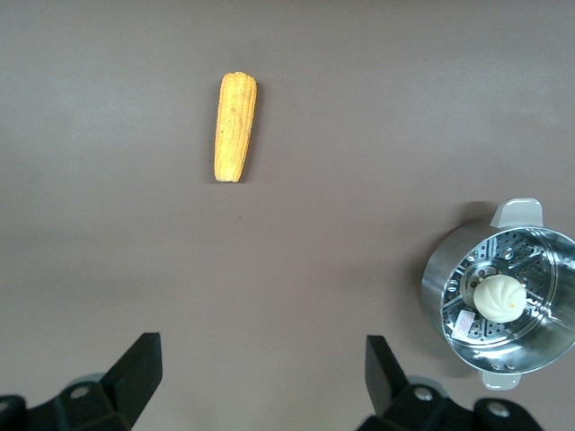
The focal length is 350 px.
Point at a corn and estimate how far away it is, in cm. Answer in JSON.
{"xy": [238, 90], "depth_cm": 48.1}
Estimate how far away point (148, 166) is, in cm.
54.0
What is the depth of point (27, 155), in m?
0.530
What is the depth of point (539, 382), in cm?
63.6
